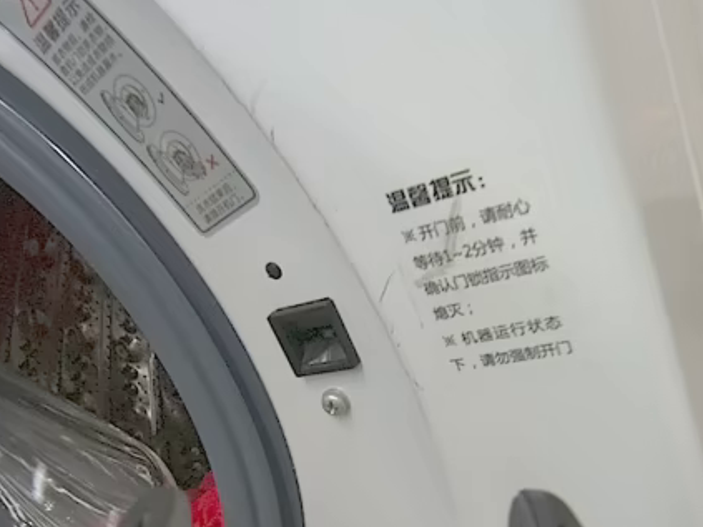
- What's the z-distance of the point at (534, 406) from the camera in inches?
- 7.7 inches.
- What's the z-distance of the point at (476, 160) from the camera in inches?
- 6.9 inches.
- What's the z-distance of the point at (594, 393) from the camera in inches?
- 7.4 inches.
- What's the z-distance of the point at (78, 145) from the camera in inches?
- 9.8 inches.
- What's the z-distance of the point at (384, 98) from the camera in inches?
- 7.0 inches.
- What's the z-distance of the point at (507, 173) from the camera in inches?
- 6.8 inches.
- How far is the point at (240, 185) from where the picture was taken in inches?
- Somewhere near 8.9 inches.
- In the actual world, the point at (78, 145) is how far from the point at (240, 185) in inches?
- roughly 2.2 inches
